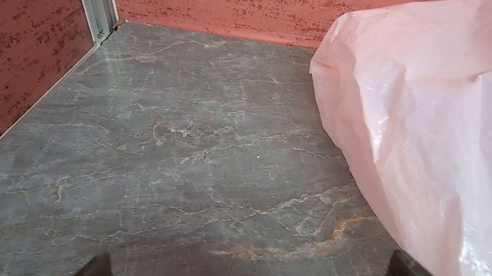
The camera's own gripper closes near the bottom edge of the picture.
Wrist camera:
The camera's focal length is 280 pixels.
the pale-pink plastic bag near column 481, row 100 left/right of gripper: right
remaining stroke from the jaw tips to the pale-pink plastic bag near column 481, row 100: 81 millimetres
